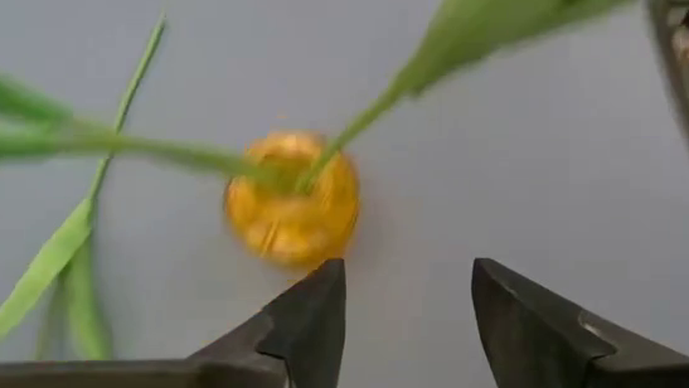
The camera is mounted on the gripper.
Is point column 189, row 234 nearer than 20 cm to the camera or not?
No.
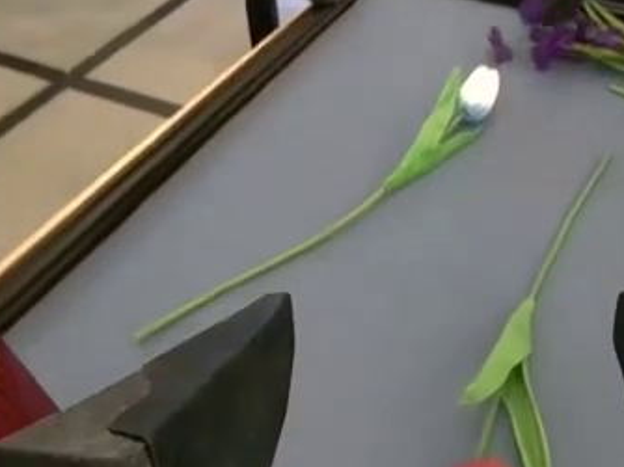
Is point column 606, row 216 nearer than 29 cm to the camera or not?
No.
